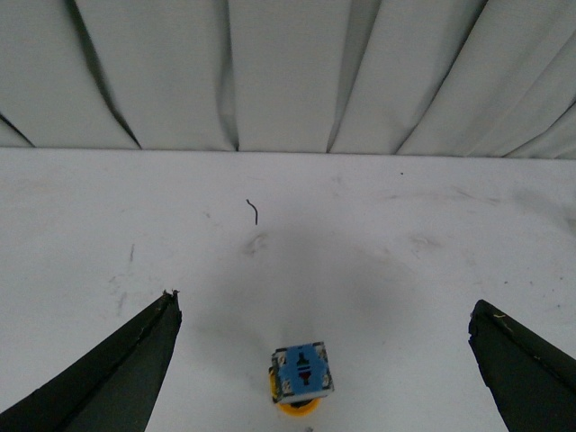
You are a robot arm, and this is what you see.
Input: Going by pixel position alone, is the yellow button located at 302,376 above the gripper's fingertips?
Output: no
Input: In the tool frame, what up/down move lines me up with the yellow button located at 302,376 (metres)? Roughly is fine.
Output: 0.13 m down
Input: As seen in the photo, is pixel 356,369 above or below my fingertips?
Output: below
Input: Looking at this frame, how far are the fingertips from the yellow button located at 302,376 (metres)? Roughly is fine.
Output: approx. 0.14 m
